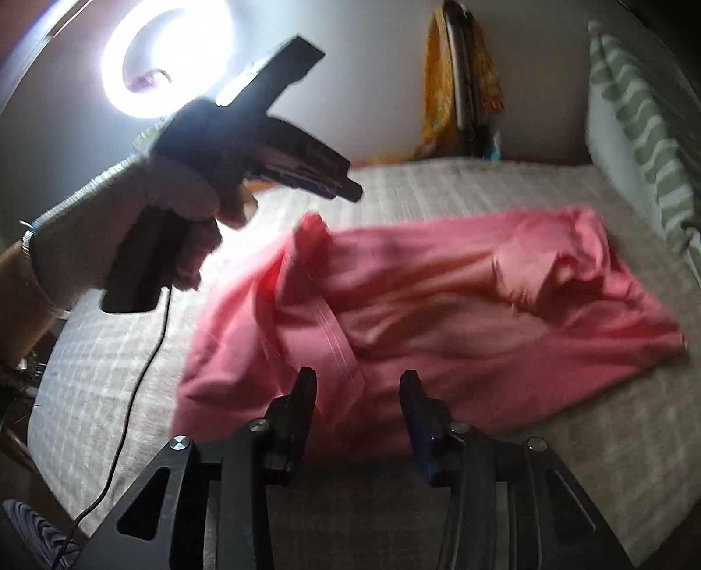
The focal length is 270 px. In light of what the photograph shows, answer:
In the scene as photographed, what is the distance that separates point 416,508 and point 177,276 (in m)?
0.193

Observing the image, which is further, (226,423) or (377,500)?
(226,423)

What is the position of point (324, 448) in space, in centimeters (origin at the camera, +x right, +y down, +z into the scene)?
(-1.7, 8.5, 14.2)

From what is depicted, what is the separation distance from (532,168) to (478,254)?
1.044 ft

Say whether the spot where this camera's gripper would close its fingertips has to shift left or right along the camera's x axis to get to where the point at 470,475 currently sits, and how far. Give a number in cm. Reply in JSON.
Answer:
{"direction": "right", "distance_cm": 3.2}

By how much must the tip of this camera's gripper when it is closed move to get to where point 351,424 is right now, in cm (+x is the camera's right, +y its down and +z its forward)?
(-0.2, 3.5, 1.9)

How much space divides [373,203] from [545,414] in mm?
299

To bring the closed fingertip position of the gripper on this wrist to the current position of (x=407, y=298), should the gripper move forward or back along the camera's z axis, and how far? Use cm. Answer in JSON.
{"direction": "forward", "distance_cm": 8.1}

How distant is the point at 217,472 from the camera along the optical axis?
60mm

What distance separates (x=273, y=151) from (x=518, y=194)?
34.0cm

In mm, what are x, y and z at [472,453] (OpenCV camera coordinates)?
(36, 45, 66)

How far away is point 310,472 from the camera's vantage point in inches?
5.47

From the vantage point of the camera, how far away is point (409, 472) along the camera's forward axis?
131mm

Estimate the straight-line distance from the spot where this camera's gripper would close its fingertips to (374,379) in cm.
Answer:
4.5

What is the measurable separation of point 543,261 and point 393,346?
146 millimetres

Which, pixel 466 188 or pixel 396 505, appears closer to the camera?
pixel 396 505

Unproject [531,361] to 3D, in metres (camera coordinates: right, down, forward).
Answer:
(0.126, 0.041, 0.157)

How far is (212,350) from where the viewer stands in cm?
19.7

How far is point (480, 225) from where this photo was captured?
26.3 centimetres

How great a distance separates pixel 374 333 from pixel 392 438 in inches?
3.03

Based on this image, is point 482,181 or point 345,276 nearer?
point 345,276

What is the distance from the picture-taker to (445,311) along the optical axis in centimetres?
19.8

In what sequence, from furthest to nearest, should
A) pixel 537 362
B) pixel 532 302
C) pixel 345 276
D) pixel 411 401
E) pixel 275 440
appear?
1. pixel 345 276
2. pixel 532 302
3. pixel 537 362
4. pixel 411 401
5. pixel 275 440

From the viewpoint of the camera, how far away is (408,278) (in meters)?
0.222

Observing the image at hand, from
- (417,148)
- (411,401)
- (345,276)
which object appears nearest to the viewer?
(411,401)

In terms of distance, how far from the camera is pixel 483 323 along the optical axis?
0.185 m

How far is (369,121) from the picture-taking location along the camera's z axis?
42.1 centimetres
